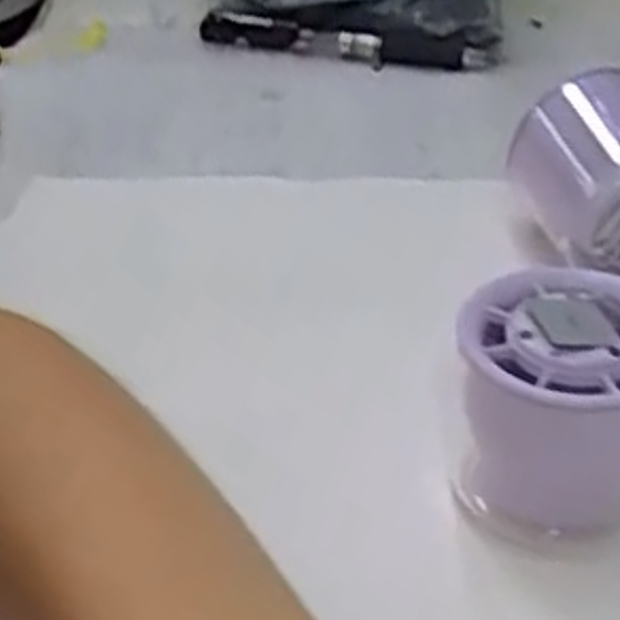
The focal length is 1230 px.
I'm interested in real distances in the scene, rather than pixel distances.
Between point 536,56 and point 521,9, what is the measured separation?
37 millimetres

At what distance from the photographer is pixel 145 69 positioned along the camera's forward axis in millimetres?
543

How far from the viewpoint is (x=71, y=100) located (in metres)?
0.52

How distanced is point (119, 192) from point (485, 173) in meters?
0.14

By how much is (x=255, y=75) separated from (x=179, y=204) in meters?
0.12

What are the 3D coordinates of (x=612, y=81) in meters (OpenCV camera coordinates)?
(0.106, -0.080, 0.428)

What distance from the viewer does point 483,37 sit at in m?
0.57

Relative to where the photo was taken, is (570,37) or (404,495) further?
(570,37)

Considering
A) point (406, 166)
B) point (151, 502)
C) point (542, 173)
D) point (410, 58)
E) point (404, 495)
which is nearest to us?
point (151, 502)

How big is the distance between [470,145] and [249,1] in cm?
15.6

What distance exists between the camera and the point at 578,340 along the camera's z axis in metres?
0.30

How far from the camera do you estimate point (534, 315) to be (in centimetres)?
31.0

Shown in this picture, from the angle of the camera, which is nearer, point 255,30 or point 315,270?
point 315,270

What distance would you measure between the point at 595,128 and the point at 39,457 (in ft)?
0.83

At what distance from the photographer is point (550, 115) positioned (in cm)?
43.0

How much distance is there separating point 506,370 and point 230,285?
0.516 ft

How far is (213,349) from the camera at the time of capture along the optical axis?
42.4 centimetres

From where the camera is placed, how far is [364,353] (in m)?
0.40

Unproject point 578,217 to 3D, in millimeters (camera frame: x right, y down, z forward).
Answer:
(89, -31, 405)

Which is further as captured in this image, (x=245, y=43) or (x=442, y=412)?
(x=245, y=43)

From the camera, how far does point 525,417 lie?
29.7 centimetres

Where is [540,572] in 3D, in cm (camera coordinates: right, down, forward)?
(6.0, 6.8, 31.6)

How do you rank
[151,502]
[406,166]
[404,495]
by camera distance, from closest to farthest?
[151,502], [404,495], [406,166]
